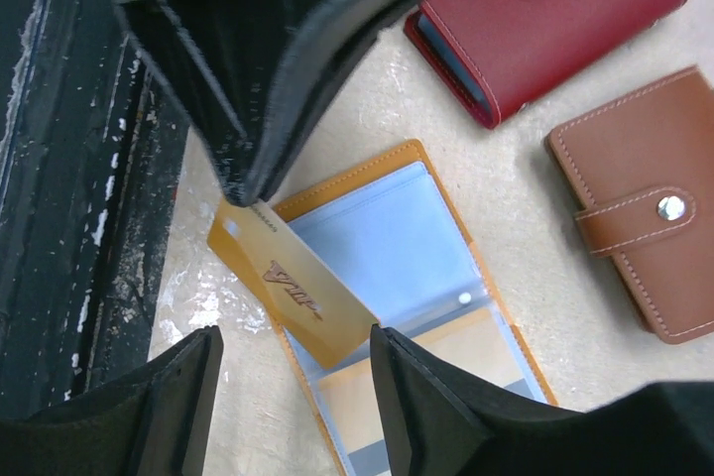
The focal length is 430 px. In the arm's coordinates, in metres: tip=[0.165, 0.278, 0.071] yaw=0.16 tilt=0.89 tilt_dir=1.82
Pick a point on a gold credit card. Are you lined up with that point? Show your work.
Gold credit card: at (295, 288)
Spot straight below the gripper: (305, 339)
Error right in the image: about -0.002 m
Error up in the image: about 0.023 m
Image right, in the arm's axes = (cos(yaw), sin(yaw)) = (cos(0.16), sin(0.16)) = (0.987, 0.159)
Image up, in the arm's axes = (-sin(yaw), cos(yaw)) = (-0.159, 0.987)
Move = error right * image right + error up * image up = -0.002 * (0.987, 0.159) + 0.023 * (-0.159, 0.987) = (-0.006, 0.022) m
Target = tip + move = (0.165, 0.278) + (-0.006, 0.022) = (0.159, 0.300) m
Distance to move = sqrt((-0.006)^2 + 0.022^2) = 0.023 m
Lined up (within 0.02 m)? 0.023 >= 0.02, so no
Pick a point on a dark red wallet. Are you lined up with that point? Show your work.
Dark red wallet: at (528, 40)
Spot straight below the gripper: (305, 339)
Error right in the image: about 0.105 m
Error up in the image: about 0.133 m
Image right, in the arm's axes = (cos(yaw), sin(yaw)) = (cos(0.16), sin(0.16)) = (0.987, 0.159)
Image up, in the arm's axes = (-sin(yaw), cos(yaw)) = (-0.159, 0.987)
Move = error right * image right + error up * image up = 0.105 * (0.987, 0.159) + 0.133 * (-0.159, 0.987) = (0.082, 0.148) m
Target = tip + move = (0.165, 0.278) + (0.082, 0.148) = (0.247, 0.426) m
Distance to move = sqrt(0.082^2 + 0.148^2) = 0.169 m
Lined up (within 0.02 m)? 0.169 >= 0.02, so no
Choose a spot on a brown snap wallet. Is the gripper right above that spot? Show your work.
Brown snap wallet: at (647, 198)
Spot straight below the gripper: (305, 339)
Error right in the image: about 0.146 m
Error up in the image: about 0.057 m
Image right, in the arm's axes = (cos(yaw), sin(yaw)) = (cos(0.16), sin(0.16)) = (0.987, 0.159)
Image up, in the arm's axes = (-sin(yaw), cos(yaw)) = (-0.159, 0.987)
Move = error right * image right + error up * image up = 0.146 * (0.987, 0.159) + 0.057 * (-0.159, 0.987) = (0.135, 0.079) m
Target = tip + move = (0.165, 0.278) + (0.135, 0.079) = (0.300, 0.357) m
Distance to move = sqrt(0.135^2 + 0.079^2) = 0.156 m
Lined up (within 0.02 m)? 0.156 >= 0.02, so no
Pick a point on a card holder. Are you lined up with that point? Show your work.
Card holder: at (369, 167)
Spot straight below the gripper: (305, 339)
Error right in the image: about 0.031 m
Error up in the image: about 0.082 m
Image right, in the arm's axes = (cos(yaw), sin(yaw)) = (cos(0.16), sin(0.16)) = (0.987, 0.159)
Image up, in the arm's axes = (-sin(yaw), cos(yaw)) = (-0.159, 0.987)
Move = error right * image right + error up * image up = 0.031 * (0.987, 0.159) + 0.082 * (-0.159, 0.987) = (0.018, 0.086) m
Target = tip + move = (0.165, 0.278) + (0.018, 0.086) = (0.183, 0.364) m
Distance to move = sqrt(0.018^2 + 0.086^2) = 0.088 m
Lined up (within 0.02 m)? 0.088 >= 0.02, so no
